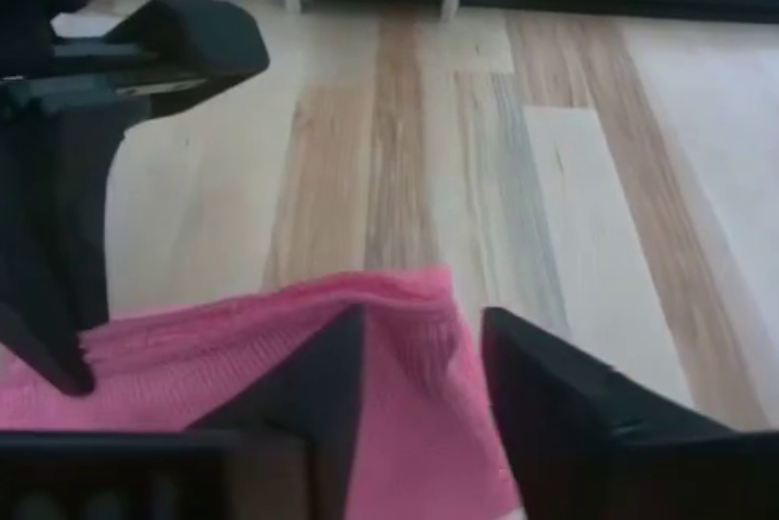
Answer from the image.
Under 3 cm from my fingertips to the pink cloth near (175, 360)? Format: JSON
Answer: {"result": false}
